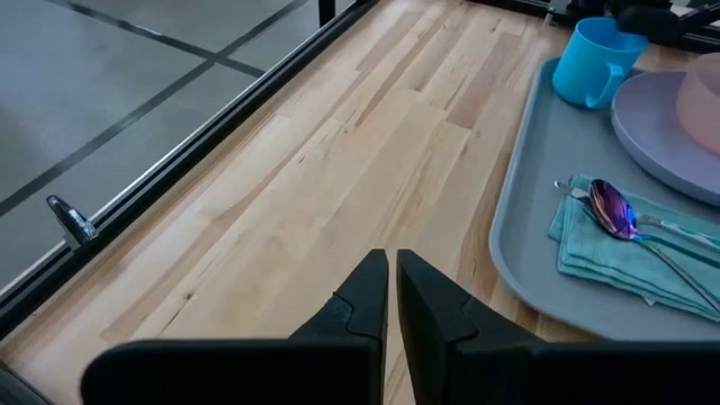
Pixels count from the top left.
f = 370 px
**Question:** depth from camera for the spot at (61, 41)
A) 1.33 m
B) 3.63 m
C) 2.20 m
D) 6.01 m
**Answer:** C) 2.20 m

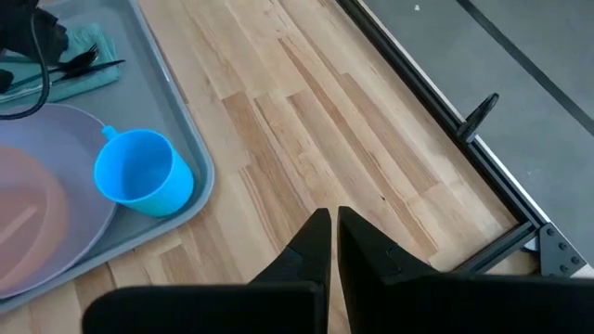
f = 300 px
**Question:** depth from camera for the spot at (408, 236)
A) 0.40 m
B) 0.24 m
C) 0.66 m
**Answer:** A) 0.40 m

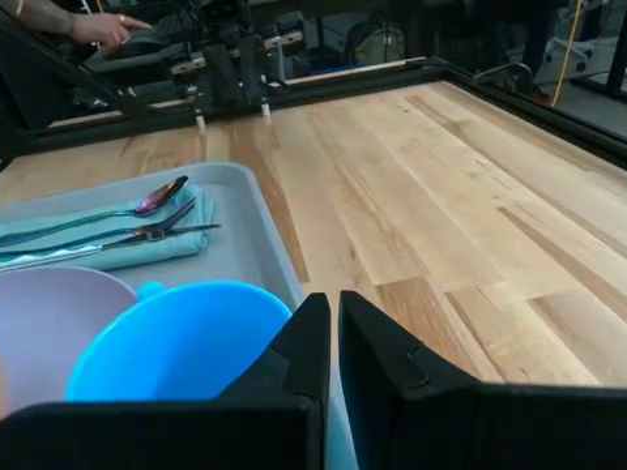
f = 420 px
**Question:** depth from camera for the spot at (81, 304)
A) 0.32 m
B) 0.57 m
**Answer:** A) 0.32 m

